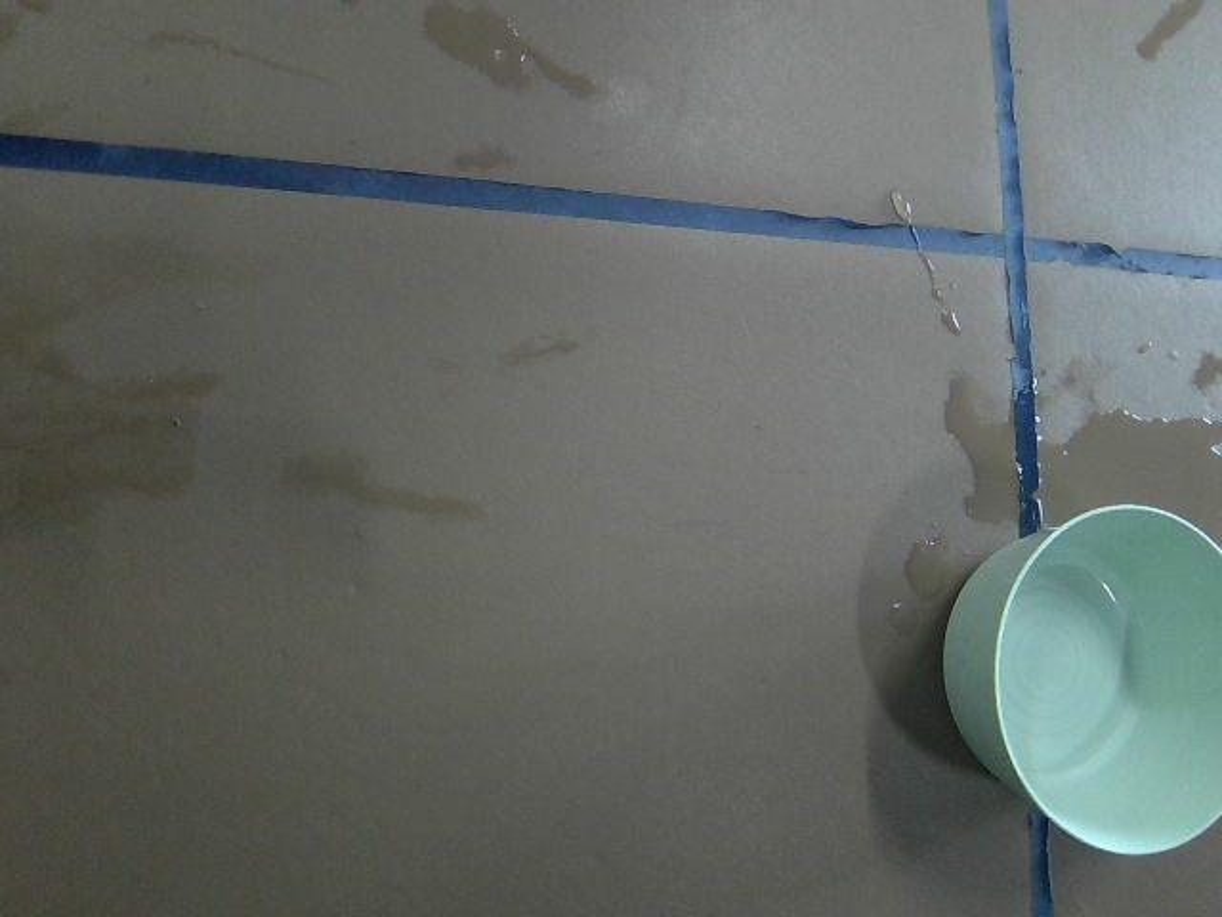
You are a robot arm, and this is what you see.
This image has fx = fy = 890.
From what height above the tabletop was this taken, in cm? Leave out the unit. 29.8
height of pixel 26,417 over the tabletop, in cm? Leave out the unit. 0.0
